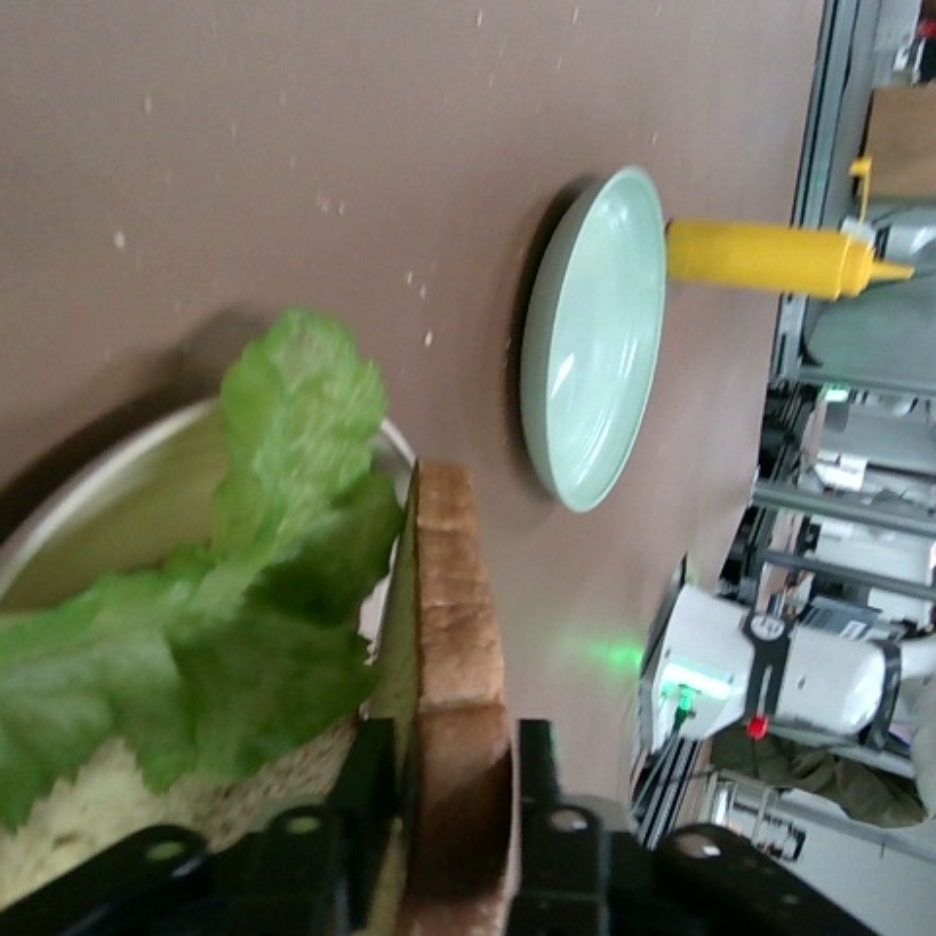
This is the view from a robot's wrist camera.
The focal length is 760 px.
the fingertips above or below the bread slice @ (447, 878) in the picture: above
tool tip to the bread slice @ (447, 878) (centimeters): 4.4
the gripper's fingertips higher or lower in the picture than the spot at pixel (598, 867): higher
